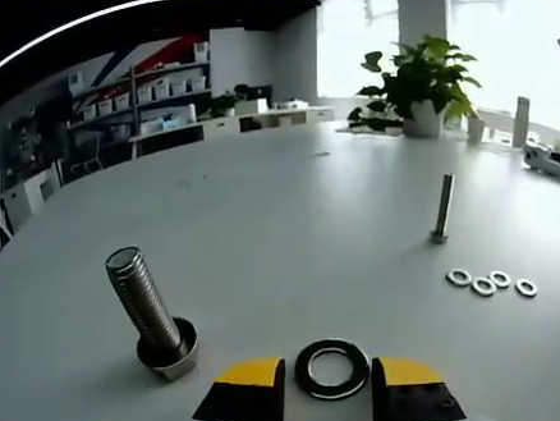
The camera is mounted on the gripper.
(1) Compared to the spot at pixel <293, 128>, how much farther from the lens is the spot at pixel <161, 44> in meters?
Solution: 3.18 m.
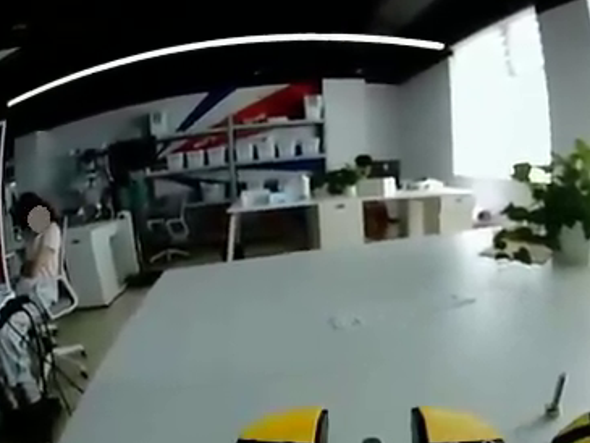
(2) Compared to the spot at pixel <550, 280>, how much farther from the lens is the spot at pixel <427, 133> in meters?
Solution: 3.99 m.
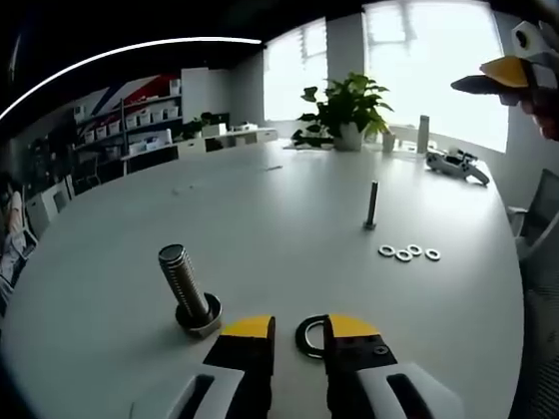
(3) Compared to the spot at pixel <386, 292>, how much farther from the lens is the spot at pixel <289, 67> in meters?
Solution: 2.94 m.
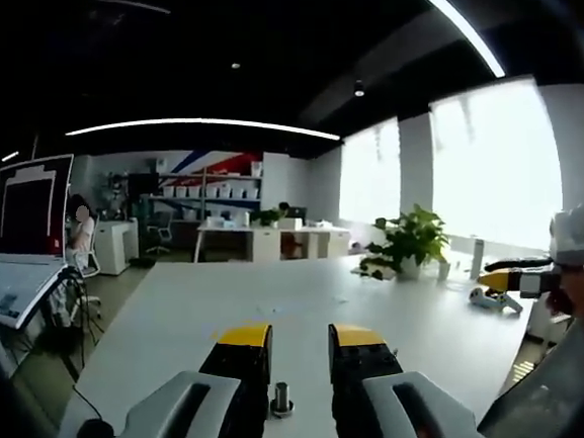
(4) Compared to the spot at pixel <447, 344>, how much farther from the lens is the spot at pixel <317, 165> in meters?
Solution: 5.12 m.
